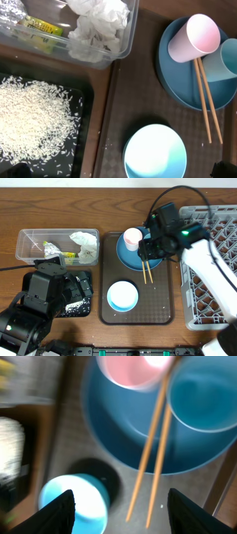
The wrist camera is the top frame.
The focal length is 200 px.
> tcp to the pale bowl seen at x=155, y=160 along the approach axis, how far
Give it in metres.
Roughly 0.219 m ahead of the tips.
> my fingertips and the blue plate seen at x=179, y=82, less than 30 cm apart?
no
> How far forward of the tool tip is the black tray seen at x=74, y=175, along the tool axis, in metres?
0.170 m from the fingertips.
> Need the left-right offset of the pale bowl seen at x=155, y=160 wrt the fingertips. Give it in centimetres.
Probably 6.8 cm right.
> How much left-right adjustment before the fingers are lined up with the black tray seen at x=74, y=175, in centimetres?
Something like 7.7 cm left.
